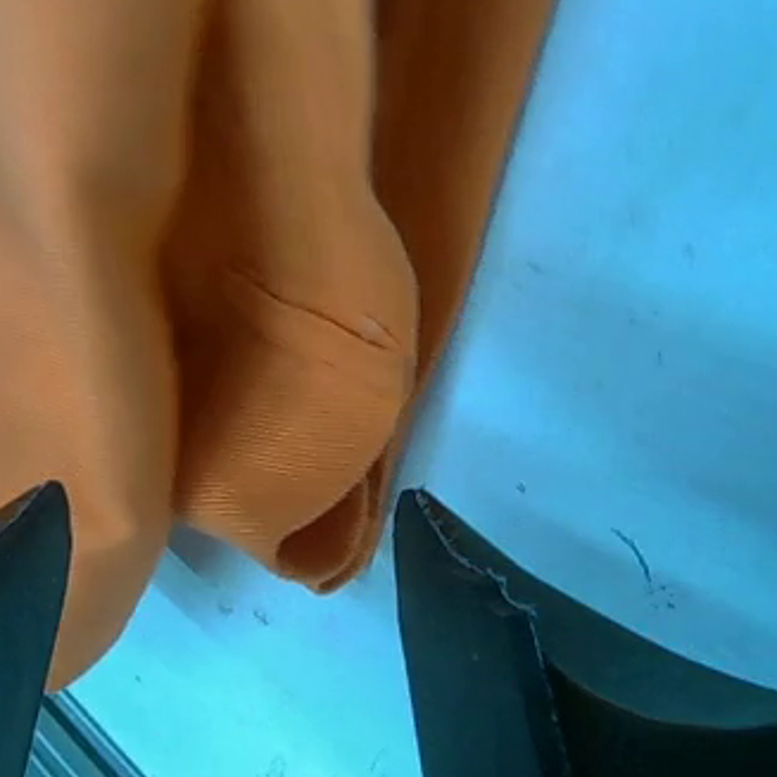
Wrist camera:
Query: How far from the tips of my gripper is the orange cloth at (112, 122)? No need to be exact.
Result: 7 cm
